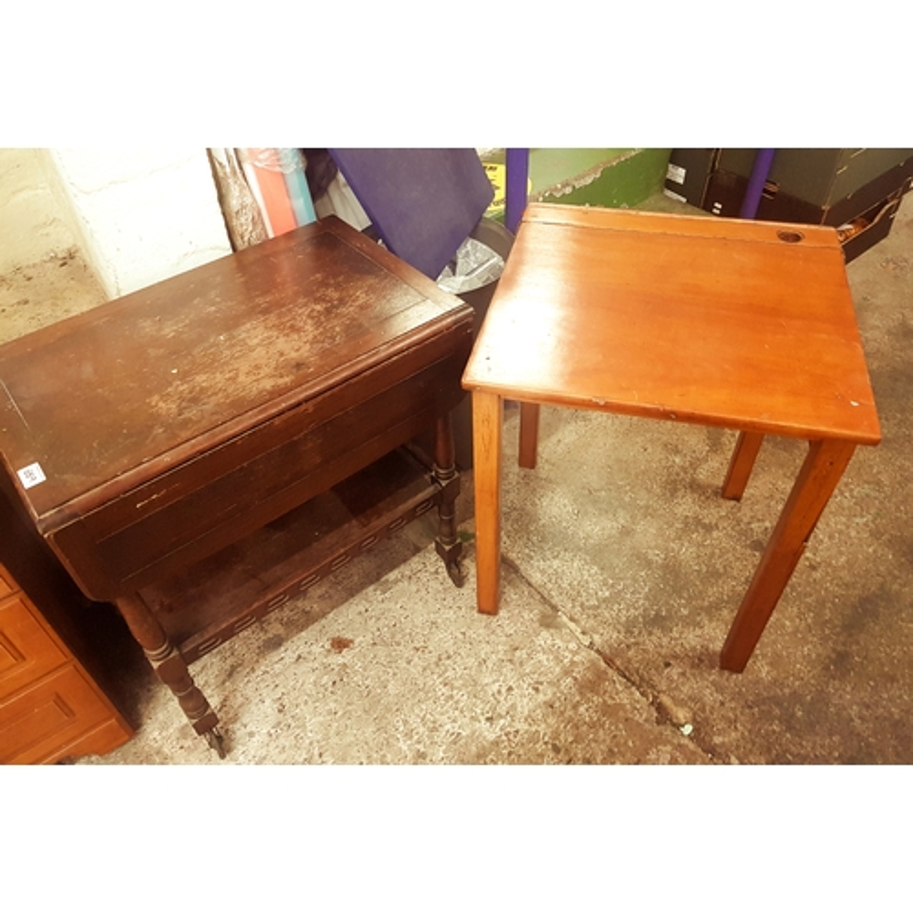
[request] is the wooden desk leg seen at column 786, row 546 further away than 3 metres from cam
Return JSON.
[reply] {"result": false}
[request] is the point at column 683, row 488 further away than 1 metre from cam
Return JSON.
[reply] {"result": true}
[request] is the point at column 658, row 570 further away than 5 metres from cam
Return JSON.
[reply] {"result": false}
[request] is the point at column 532, row 495 further away than 1 metre from cam
Return JSON.
[reply] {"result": true}
[request] is the point at column 86, row 535 further away than 0.77 metres from cam
Return JSON.
[reply] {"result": true}
[request] Estimate the true distance between the point at column 86, row 535 and the wooden desk leg seen at column 786, row 546. Measure in m. No need to be exact. Return JSON.
[reply] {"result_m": 1.1}
[request] What's the as-the-crow-flies distance from the point at column 683, row 488 to the point at column 532, row 495 in m? No need to be exact. Return JSON.
[reply] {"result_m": 0.3}
